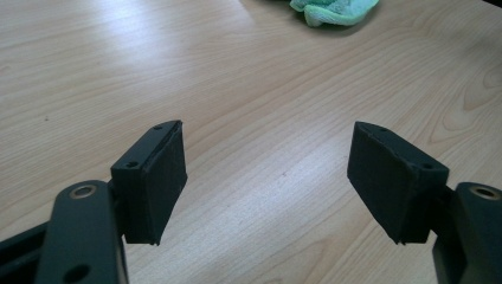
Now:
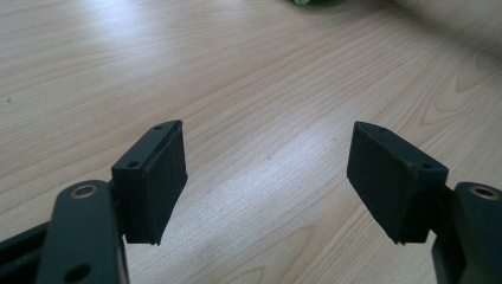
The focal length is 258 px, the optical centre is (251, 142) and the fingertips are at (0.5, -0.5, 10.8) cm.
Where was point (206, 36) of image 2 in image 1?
[223, 58]
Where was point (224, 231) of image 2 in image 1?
[243, 243]
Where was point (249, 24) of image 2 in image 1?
[262, 45]
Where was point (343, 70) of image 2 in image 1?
[353, 89]
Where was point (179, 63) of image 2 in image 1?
[198, 83]
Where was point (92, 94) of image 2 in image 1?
[120, 113]
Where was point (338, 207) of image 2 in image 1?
[350, 222]
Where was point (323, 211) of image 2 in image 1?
[336, 225]
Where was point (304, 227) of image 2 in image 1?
[318, 241]
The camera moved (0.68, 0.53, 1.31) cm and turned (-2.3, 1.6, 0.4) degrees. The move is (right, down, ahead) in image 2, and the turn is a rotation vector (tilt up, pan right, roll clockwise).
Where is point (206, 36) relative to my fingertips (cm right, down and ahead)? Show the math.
In image 1: (223, 58)
Lens distortion: small
With the camera's turn undone = (223, 58) rotated by (2.3, -1.6, -0.4) degrees = (215, 46)
Disparity in y = 46 − 36 = 10 px
Pixels from centre = 46 − 142 = -96 px
Depth = (focal length × move down − pixels from centre × move ahead) ÷ disparity = (258 × 0.53 − (-96) × 1.31) ÷ 10 = (136.74 − (-125.76)) ÷ 10 = 262.5 ÷ 10 = 26.2 cm
Right of the camera = (x − centre x) × depth ÷ focal length = (206 − 251) × 26.2 ÷ 258 = -4.6 cm
Down from the camera = (y − centre y) × depth ÷ focal length = (36 − 142) × 26.2 ÷ 258 = -10.8 cm
From the fingertips = (right, down, depth) − fingertips = (-4.6, -10.8, 26.2) − (0.5, -0.5, 10.8) = (-5.1, -10.3, 15.4) cm
Would the fingertips close on that exact spot? no
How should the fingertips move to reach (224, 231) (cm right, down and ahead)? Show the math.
In image 1: (243, 243)
Lens distortion: small
With the camera's turn undone = (243, 243) rotated by (2.3, -1.6, -0.4) degrees = (237, 231)
Disparity in x = 237 − 224 = 13 px
Pixels from centre = 237 − 251 = -14 px
Depth = (focal length × move right − pixels from centre × move ahead) ÷ disparity = (258 × 0.68 − (-14) × 1.31) ÷ 13 = (175.44 − (-18.34)) ÷ 13 = 193.78 ÷ 13 = 14.9 cm
Right of the camera = (x − centre x) × depth ÷ focal length = (224 − 251) × 14.9 ÷ 258 = -1.6 cm
Down from the camera = (y − centre y) × depth ÷ focal length = (231 − 142) × 14.9 ÷ 258 = 5.1 cm
From the fingertips = (right, down, depth) − fingertips = (-1.6, 5.1, 14.9) − (0.5, -0.5, 10.8) = (-2.1, 5.6, 4.1) cm
Would the fingertips close on that exact spot? no
